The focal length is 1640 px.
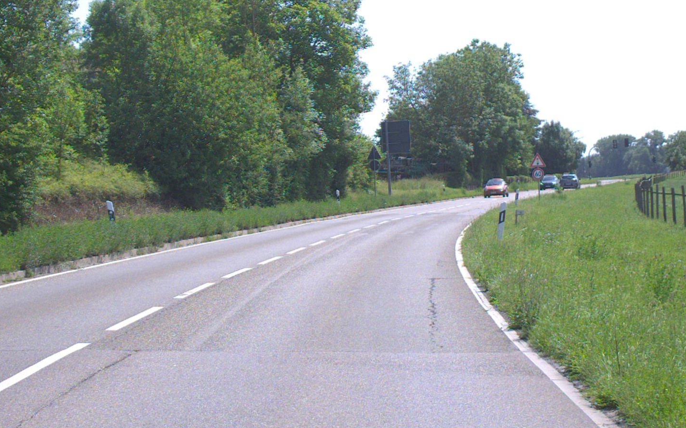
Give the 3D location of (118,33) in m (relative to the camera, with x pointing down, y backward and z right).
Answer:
(-6.89, -62.63, -8.59)

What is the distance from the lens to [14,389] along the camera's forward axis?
1162 centimetres

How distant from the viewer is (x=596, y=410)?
10.8m

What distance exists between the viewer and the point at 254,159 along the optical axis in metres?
69.4

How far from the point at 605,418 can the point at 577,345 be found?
2.93 metres

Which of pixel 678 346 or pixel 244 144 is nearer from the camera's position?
pixel 678 346

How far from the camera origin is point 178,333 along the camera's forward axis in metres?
15.7

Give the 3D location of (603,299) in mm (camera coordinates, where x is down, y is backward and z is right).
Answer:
(884, -16992, 2686)

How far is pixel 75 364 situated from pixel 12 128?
26.1 metres

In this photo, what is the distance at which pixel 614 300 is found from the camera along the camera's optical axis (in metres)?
16.7

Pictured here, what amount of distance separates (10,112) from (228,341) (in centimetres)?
2669

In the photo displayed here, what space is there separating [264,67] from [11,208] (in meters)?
39.1

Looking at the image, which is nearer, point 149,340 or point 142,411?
point 142,411

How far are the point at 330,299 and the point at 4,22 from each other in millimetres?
23736

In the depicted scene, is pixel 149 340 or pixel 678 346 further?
pixel 149 340

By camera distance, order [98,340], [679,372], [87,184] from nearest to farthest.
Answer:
[679,372] < [98,340] < [87,184]

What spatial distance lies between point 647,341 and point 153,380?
3842mm

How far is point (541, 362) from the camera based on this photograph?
1354 centimetres

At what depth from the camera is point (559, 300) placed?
16063 mm

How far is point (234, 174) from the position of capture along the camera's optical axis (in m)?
65.5

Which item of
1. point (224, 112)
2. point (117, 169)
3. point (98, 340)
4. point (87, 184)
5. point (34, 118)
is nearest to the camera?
point (98, 340)

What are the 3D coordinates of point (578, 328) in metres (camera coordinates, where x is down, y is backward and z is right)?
(0.98, -14.08, 2.02)

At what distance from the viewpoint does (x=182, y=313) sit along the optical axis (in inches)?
708
